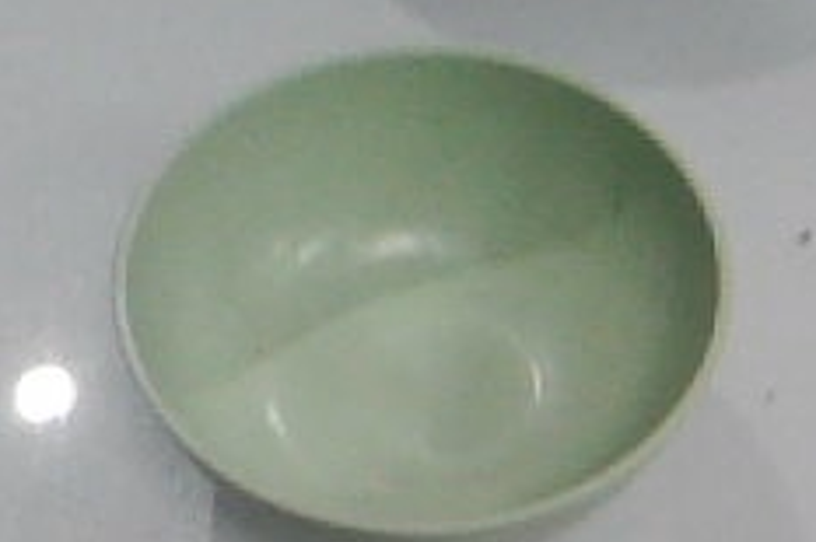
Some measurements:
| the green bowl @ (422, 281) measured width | 13.7 cm |
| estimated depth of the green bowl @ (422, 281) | 45.8 cm |
